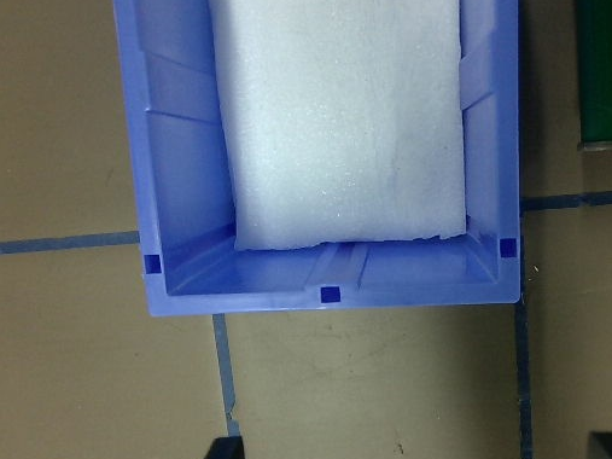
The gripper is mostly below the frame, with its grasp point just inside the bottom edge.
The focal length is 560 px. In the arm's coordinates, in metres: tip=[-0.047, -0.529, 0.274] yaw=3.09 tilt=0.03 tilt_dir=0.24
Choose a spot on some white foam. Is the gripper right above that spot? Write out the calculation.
White foam: pixel (338, 51)
Going straight down, the gripper lands at: (396, 276)
Error right in the image ≈ -0.037 m
Error up in the image ≈ 0.163 m
Image right, in the arm's axes = (cos(yaw), sin(yaw)) = (cos(3.09), sin(3.09)) = (-0.999, 0.052)
Image up, in the arm's axes = (-sin(yaw), cos(yaw)) = (-0.052, -0.999)
Move = error right × image right + error up × image up = -0.037 × (-0.999, 0.052) + 0.163 × (-0.052, -0.999) = (0.028, -0.165) m
Target = tip + move = (-0.047, -0.529) + (0.028, -0.165) = (-0.019, -0.694) m
Distance to move = √(0.028² + (-0.165)²) = 0.167 m
Lined up (within 0.02 m)? 0.167 ≥ 0.02, so no
